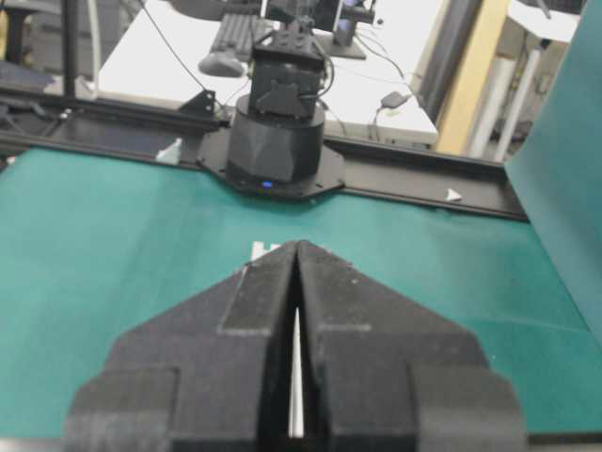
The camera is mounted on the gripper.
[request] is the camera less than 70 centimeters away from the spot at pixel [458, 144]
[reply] No.
